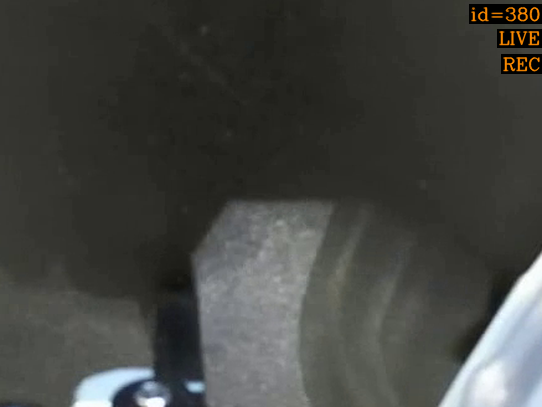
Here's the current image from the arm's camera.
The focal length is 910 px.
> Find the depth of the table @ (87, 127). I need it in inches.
6.2
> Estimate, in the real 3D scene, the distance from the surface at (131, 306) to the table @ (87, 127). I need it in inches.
1.4
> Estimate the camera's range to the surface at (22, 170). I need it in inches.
6.3
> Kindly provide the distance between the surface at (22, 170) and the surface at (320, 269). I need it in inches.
2.3
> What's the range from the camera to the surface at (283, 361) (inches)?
6.9
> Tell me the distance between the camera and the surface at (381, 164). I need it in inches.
6.5
